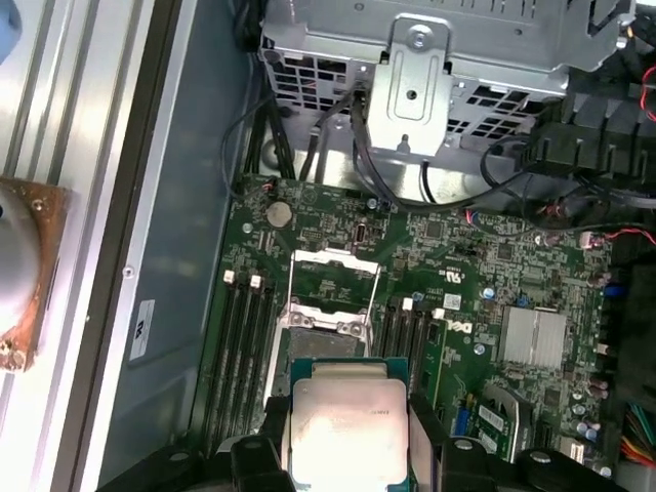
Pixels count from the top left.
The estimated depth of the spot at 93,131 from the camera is 35.1cm.
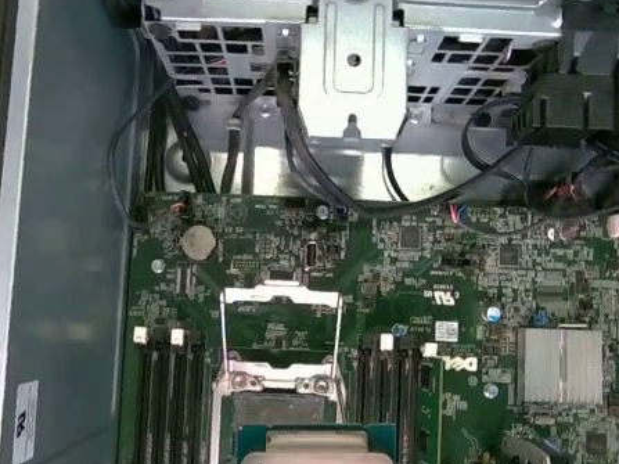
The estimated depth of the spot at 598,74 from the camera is 26.4cm.
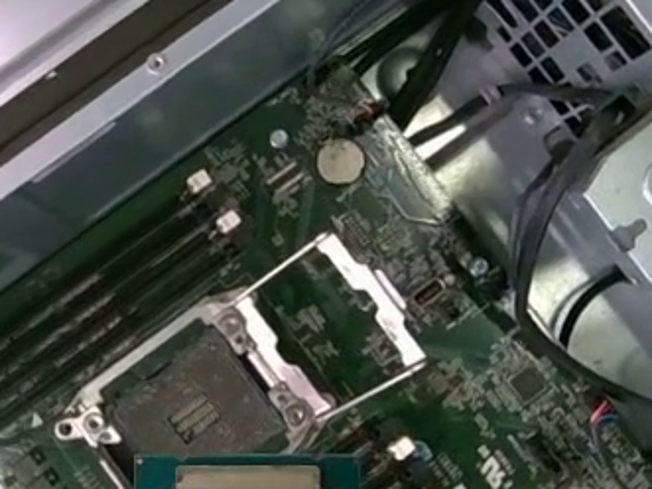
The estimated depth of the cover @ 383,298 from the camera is 29.0cm.
